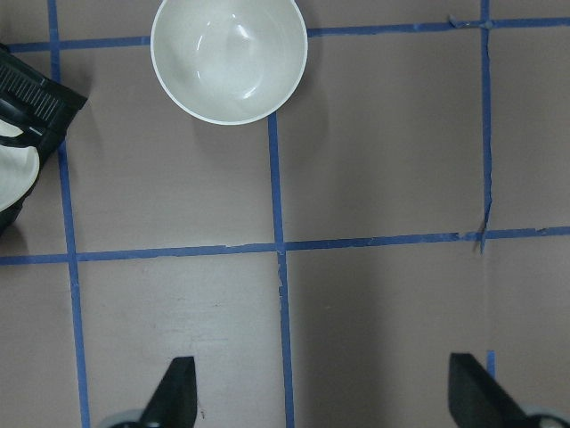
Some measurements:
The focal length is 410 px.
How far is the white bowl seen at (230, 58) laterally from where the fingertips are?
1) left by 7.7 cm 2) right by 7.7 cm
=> 1
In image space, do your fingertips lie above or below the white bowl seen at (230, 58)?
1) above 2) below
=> 2
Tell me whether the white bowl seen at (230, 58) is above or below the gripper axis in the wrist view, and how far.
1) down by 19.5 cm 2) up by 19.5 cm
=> 2
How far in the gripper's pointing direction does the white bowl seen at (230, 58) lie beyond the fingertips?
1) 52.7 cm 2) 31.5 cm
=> 2
